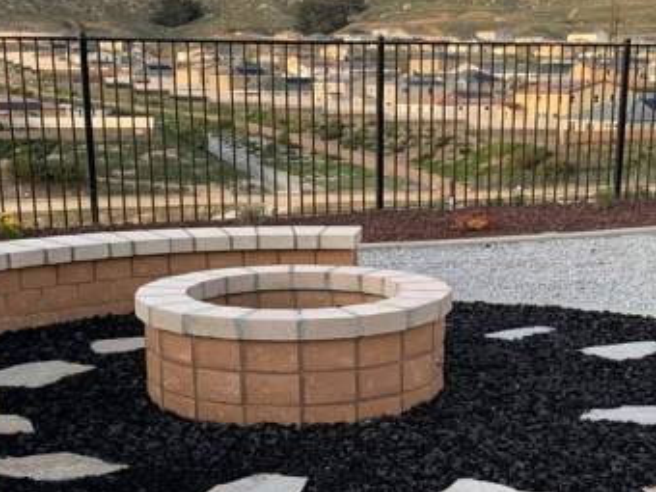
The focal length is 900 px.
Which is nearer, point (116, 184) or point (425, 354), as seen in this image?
point (425, 354)

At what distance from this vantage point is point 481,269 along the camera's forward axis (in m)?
7.48

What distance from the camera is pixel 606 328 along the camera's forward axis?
18.2 feet

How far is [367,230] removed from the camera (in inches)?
350

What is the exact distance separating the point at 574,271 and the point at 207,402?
4.37 metres

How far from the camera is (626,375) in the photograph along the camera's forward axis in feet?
15.1

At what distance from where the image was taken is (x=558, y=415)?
3.99 metres

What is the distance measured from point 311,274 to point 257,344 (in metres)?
0.95

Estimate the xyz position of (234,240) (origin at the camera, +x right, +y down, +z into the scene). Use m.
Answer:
(-0.58, -0.03, 5.65)

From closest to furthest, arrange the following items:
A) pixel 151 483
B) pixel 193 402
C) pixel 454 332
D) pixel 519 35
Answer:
pixel 151 483, pixel 193 402, pixel 454 332, pixel 519 35

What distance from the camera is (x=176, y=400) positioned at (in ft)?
13.0

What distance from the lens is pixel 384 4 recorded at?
6649cm

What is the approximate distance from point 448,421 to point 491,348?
125 centimetres

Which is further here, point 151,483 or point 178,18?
point 178,18

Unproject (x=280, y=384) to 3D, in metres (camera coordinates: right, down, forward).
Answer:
(-0.20, 0.60, 3.79)

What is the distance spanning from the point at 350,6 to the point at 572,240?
57804mm

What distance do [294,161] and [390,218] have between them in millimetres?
32726

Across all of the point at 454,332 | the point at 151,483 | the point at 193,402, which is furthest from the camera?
the point at 454,332

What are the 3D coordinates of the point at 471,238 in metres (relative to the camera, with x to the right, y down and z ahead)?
(1.37, -0.06, 8.53)

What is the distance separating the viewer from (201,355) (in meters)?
3.85

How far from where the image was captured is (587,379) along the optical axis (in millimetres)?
4530

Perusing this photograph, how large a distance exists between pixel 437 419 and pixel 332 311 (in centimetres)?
68

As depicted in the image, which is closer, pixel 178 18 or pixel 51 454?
pixel 51 454
